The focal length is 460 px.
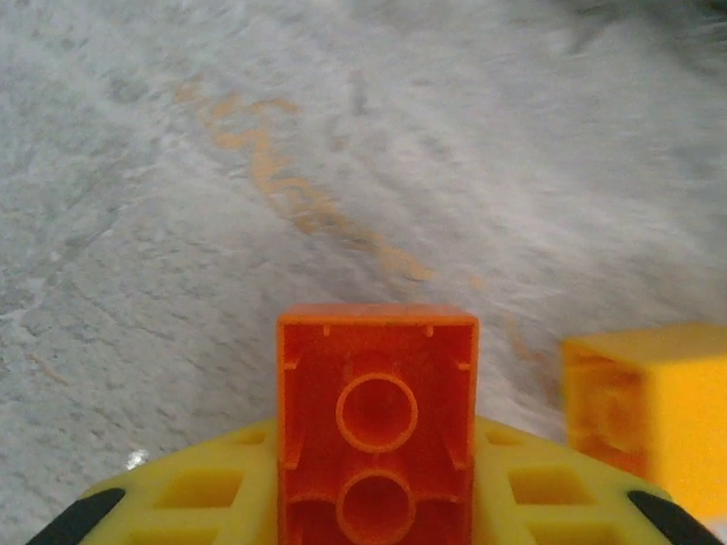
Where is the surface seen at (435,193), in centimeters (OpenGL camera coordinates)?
(1.7, 1.9, -11.0)

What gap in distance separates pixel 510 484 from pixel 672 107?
10.6 cm

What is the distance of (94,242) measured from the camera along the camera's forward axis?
0.333 ft

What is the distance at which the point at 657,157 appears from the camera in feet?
0.38

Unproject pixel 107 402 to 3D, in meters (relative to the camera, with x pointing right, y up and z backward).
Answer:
(-0.057, -0.029, -0.103)

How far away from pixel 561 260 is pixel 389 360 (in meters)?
0.06

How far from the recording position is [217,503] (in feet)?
0.21

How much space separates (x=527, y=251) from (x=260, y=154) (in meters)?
0.07

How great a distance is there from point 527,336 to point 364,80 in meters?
0.07

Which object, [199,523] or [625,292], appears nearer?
[199,523]

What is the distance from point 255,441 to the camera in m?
0.08

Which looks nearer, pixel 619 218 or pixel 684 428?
pixel 684 428

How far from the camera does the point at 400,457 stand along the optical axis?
2.98 inches

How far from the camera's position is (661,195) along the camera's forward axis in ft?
0.38

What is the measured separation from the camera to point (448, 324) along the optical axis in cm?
7.4

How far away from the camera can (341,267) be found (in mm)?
108

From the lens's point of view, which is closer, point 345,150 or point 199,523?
point 199,523

